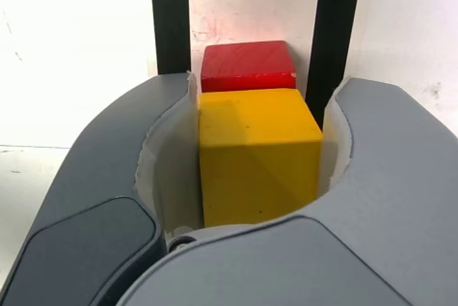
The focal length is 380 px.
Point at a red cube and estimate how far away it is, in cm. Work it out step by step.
Position in the image: (245, 65)
Opposite edges: (202, 68), (294, 64)
Size in the image = sqrt((294 - 202)^2 + (68 - 64)^2) = 92 px
Real size ≈ 4.0 cm
Distance from the camera = focal length * real size / size in the image = 380 * 4.0 / 92 = 16.5 cm
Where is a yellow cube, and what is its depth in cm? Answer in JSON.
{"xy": [256, 154], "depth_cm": 11.8}
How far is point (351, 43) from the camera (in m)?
0.19
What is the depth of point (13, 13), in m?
0.19
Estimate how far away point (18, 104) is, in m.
0.22
